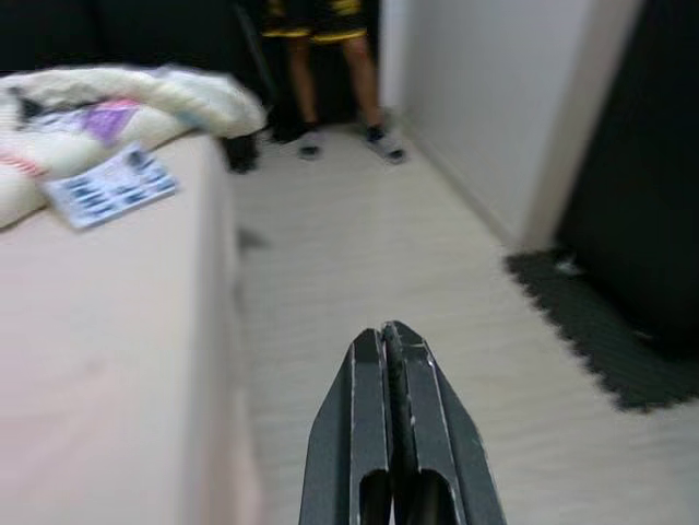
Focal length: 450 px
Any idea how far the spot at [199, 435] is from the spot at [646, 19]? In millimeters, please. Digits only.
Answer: 1239
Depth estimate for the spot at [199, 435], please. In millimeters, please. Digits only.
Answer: 557
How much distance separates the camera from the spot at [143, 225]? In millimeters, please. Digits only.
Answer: 812
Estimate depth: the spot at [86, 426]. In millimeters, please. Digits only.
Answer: 511
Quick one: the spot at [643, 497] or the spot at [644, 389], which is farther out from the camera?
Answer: spot at [644, 389]
